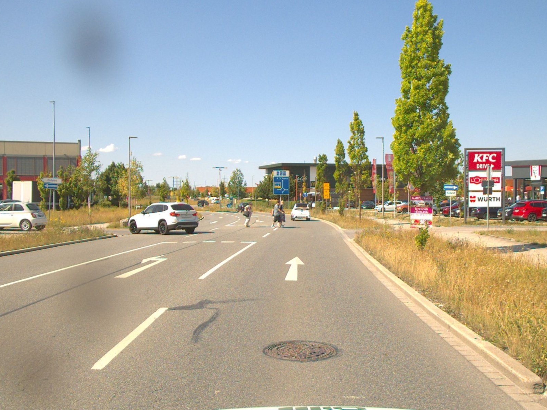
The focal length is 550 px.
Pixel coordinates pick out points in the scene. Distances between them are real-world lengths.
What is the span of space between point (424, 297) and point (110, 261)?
29.9 ft

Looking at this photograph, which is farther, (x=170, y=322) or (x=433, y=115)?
(x=433, y=115)

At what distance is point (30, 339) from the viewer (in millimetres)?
6262

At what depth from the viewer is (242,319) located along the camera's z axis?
23.7 feet

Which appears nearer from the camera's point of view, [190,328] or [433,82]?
[190,328]

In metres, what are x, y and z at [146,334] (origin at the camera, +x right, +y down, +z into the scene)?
(-1.48, 1.44, 6.51)

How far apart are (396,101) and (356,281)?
21.3 feet

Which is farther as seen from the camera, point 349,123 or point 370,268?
point 349,123

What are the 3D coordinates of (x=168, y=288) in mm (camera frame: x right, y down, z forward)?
(-1877, 1413, 9919)

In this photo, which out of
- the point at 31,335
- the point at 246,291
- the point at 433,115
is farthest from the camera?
the point at 433,115

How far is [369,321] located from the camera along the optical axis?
7028mm

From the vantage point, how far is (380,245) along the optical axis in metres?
15.8

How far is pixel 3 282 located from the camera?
36.3 ft

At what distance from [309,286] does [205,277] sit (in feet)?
7.50

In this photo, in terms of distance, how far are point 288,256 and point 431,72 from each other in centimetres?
626

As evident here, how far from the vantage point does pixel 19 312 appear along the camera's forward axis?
305 inches

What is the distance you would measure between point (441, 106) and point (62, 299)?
440 inches

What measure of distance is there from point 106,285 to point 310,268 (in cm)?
471

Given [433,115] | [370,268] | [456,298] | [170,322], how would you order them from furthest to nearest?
[433,115]
[370,268]
[456,298]
[170,322]

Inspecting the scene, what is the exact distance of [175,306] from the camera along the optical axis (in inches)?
323

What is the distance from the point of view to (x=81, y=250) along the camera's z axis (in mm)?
19064

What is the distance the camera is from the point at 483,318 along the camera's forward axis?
21.2 ft

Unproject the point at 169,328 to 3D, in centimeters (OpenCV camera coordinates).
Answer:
(-127, 144, 679)
